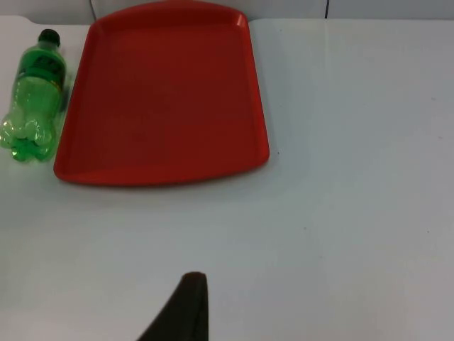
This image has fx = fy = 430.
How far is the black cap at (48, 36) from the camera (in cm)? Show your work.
Actual span ≈ 2.8 cm
Opposite edges: (40, 34), (59, 39)
Span in pixels = √((59 − 40)² + (39 − 34)²) = 20 px
Depth = focal length × actual span ÷ span in pixels = 430 × 2.8 ÷ 20 = 60.2 cm
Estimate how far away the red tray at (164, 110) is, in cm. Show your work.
Actual span ≈ 25.5 cm
Opposite edges: (70, 104), (256, 81)
Span in pixels = √((256 − 70)² + (104 − 81)²) = 187 px
Depth = focal length × actual span ÷ span in pixels = 430 × 25.5 ÷ 187 = 58.6 cm
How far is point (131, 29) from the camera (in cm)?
71.3
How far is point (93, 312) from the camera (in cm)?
40.5
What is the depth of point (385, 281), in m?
0.414
